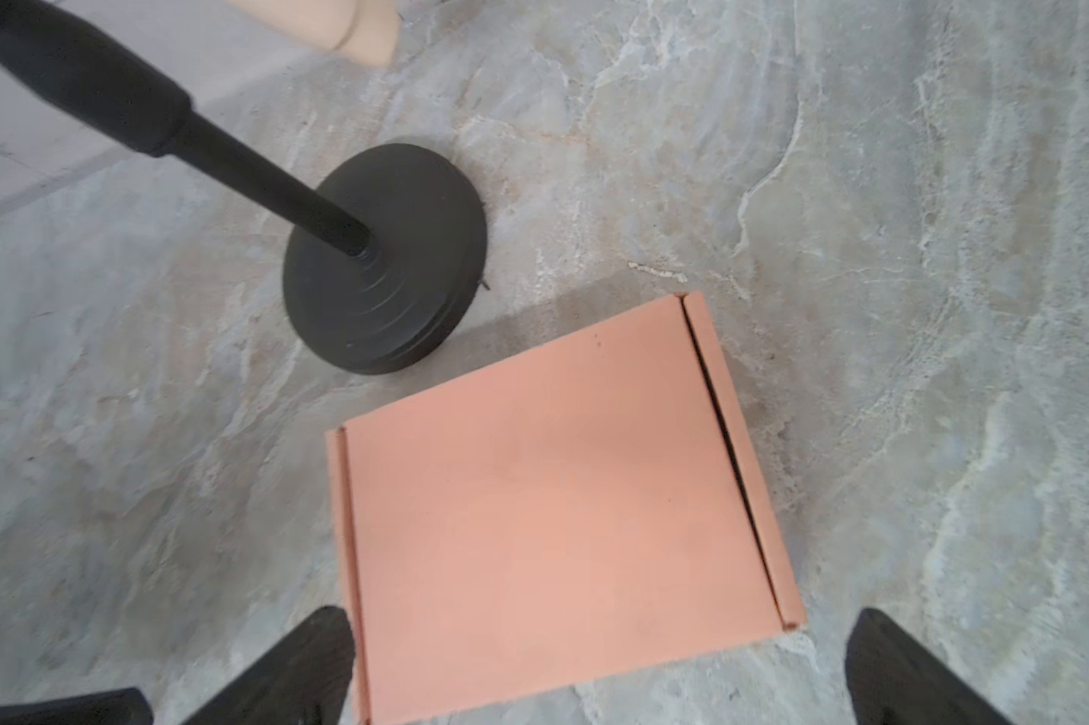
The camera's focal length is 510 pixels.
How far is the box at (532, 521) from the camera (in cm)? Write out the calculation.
Actual size ≈ 15.6 cm
Edge pixels: (342, 578), (755, 456)
Size in pixels = √((755 - 342)² + (578 - 456)²) = 431 px
Distance from the camera = focal length × actual size / size in pixels = 510 × 15.6 / 431 = 18.5 cm
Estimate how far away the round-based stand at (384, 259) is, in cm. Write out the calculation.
Actual size ≈ 11.0 cm
Edge pixels: (327, 361), (443, 158)
Size in pixels = √((443 - 327)² + (361 - 158)²) = 234 px
Distance from the camera = focal length × actual size / size in pixels = 510 × 11.0 / 234 = 24.0 cm
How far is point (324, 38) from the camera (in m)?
0.178
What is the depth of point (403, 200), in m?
0.253
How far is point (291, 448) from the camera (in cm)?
26.5
